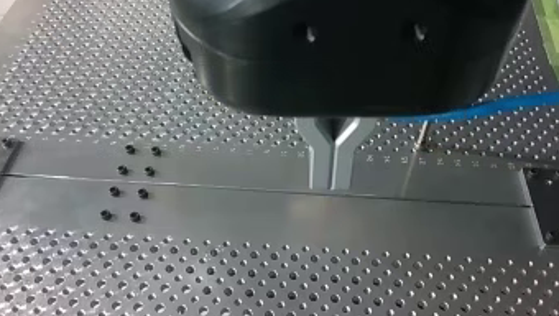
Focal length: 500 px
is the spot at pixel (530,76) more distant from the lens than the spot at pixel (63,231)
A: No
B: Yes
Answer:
B
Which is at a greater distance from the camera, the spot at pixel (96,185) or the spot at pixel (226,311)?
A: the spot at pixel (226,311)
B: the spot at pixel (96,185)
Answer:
B
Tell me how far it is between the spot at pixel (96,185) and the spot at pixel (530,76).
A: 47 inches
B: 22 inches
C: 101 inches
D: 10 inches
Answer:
B
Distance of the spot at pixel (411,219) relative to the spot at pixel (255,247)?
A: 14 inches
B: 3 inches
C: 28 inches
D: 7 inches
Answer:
D
